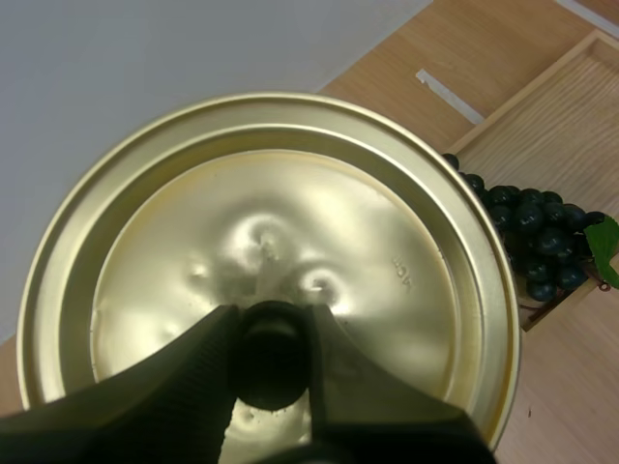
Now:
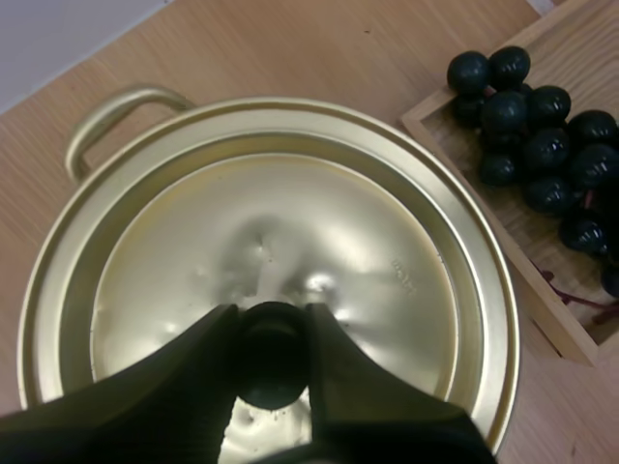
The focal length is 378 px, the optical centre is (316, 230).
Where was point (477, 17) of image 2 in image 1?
[435, 132]
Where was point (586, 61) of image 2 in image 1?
[507, 152]
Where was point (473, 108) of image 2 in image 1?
hidden
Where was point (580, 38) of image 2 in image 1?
[501, 138]
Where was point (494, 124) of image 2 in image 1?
hidden
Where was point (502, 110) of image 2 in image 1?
hidden
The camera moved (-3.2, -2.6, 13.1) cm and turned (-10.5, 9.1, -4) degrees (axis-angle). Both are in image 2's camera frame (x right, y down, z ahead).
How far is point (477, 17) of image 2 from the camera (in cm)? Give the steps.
Match in image 1: (435, 132)
Lens distortion: small
Without the rotation = (435, 132) rotated by (10.5, -9.1, 4) degrees = (386, 66)
Parallax in x = 386 - 477 = -91 px
Pixels from centre = 386 - 316 = 70 px
Depth = (focal length * move right - pixels from centre * move ahead) / parallax = (378 * (-3.2) - 70 * 13.1) / (-91) = (-1209.6 - 917) / (-91) = -2126.6 / (-91) = 23.4 cm
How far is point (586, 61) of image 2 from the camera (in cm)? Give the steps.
Match in image 1: (507, 152)
Lens distortion: small
Without the rotation = (507, 152) rotated by (10.5, -9.1, 4) degrees = (451, 96)
Parallax in x = 451 - 586 = -135 px
Pixels from centre = 451 - 316 = 135 px
Depth = (focal length * move right - pixels from centre * move ahead) / parallax = (378 * (-3.2) - 135 * 13.1) / (-135) = (-1209.6 - 1768.5) / (-135) = -2978.1 / (-135) = 22.1 cm
